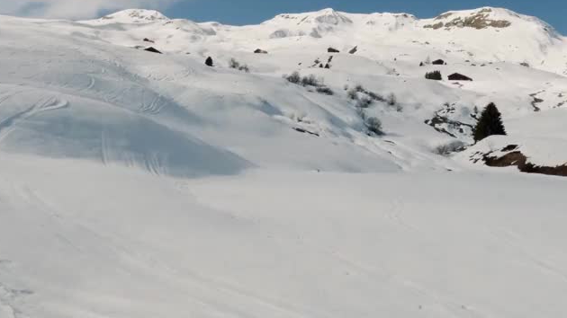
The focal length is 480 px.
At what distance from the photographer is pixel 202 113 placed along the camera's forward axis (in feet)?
108

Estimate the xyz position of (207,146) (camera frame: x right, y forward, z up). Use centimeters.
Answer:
(-308, 2142, 63)

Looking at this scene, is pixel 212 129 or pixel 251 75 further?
pixel 251 75

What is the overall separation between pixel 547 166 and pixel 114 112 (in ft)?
79.6

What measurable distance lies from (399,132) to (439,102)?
18376 millimetres

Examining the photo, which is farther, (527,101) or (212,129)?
(527,101)

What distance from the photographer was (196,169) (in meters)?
19.3

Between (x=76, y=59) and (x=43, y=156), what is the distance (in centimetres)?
2187

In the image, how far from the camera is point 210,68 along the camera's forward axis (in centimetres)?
4726

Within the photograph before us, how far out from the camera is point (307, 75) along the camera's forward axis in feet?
212

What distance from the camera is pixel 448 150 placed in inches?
1625

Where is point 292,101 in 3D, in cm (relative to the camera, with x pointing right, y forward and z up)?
(102, 4221, 516)

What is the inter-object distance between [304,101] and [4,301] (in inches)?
1493

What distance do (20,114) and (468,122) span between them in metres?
49.6

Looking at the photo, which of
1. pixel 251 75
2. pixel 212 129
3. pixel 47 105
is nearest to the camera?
pixel 47 105

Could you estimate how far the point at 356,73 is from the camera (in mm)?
73714

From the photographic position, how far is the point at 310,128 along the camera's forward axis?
36.0m

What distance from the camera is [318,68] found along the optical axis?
72053mm

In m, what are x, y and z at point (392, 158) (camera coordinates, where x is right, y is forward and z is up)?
(8.00, 33.80, 0.08)

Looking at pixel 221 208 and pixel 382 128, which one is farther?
pixel 382 128

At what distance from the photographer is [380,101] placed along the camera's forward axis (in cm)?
5832

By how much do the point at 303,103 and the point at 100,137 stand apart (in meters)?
25.2

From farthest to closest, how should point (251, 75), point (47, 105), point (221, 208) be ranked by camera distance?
point (251, 75)
point (47, 105)
point (221, 208)
